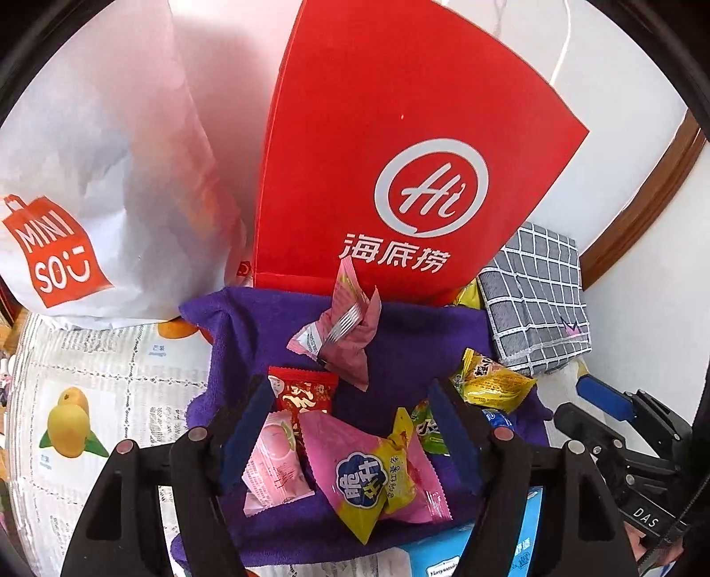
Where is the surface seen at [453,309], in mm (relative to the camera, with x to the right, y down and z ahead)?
(113, 1, 285)

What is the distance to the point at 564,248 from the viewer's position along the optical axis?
1.269ft

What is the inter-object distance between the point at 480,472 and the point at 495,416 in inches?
8.09

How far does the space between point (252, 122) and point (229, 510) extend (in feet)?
1.002

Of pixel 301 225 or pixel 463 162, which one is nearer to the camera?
pixel 463 162

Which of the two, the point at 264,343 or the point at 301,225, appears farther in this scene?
the point at 264,343

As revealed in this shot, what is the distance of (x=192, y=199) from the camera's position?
0.147 m

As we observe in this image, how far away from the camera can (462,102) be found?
11.1 centimetres

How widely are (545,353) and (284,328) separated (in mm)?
310

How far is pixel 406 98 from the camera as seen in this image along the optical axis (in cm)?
11.0

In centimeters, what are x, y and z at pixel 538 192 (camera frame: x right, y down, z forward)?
(15.9, -9.8, 17.5)

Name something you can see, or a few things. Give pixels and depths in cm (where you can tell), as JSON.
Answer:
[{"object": "purple towel", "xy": [417, 337], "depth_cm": 28.0}, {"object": "fruit-print table cover", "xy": [89, 399]}, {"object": "pale pink packet", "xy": [275, 465], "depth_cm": 15.1}, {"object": "white shopping bag", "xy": [89, 177]}, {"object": "red packet", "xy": [304, 392], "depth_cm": 19.4}, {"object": "red paper bag", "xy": [399, 155], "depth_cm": 14.1}]

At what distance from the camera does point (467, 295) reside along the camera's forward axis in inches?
12.10

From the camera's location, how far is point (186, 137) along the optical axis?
0.411 ft

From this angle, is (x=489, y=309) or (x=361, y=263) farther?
(x=489, y=309)

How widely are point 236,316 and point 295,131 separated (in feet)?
0.467

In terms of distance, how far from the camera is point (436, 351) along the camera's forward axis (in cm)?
28.0

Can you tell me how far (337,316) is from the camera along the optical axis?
0.198 m
